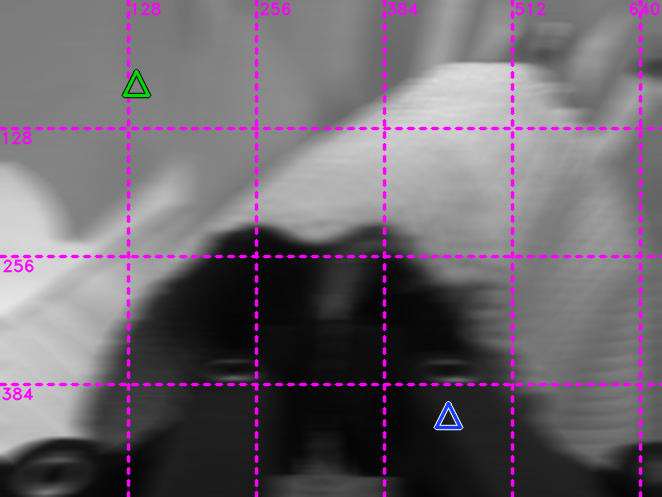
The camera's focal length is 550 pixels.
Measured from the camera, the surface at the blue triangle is sixty-five millimetres away.
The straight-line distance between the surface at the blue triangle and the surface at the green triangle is one hundred fifty millimetres.
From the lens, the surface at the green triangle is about one hundred seventy-one millimetres away.
